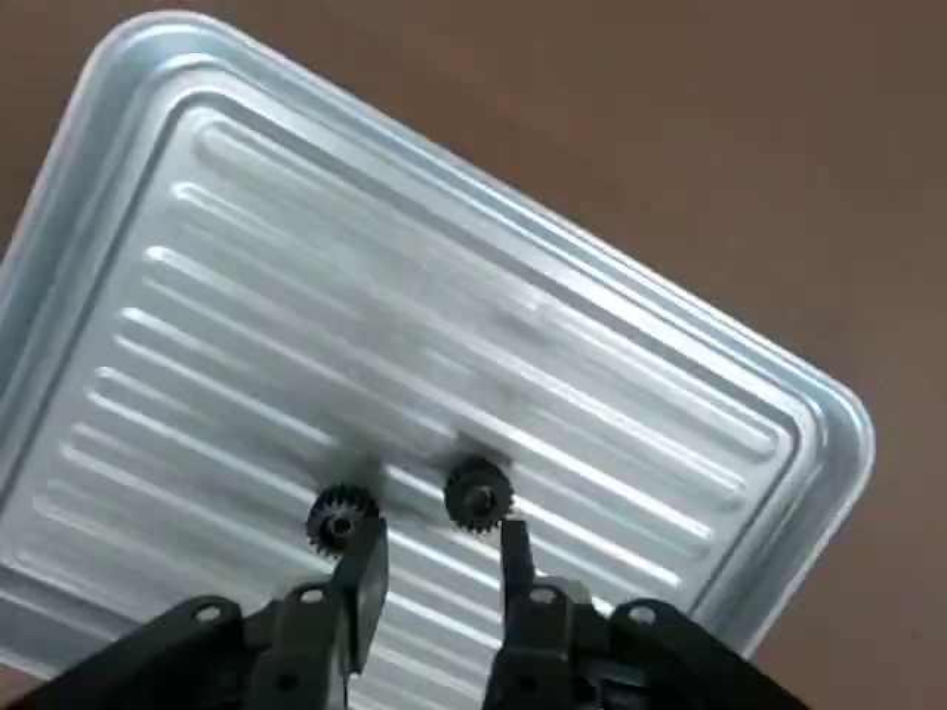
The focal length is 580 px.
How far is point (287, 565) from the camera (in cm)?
18.7
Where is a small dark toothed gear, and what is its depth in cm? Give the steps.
Pixel: (344, 503)
Edge pixels: (312, 542), (364, 489)
Apparent span = √((364 − 312)² + (542 − 489)²) = 74 px
Real span ≈ 2.2 cm
Distance from the camera = focal length × real span ÷ apparent span = 580 × 2.2 ÷ 74 = 17.2 cm
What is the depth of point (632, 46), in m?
0.17
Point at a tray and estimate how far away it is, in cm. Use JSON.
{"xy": [261, 287], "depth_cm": 16.9}
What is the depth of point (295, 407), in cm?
17.7
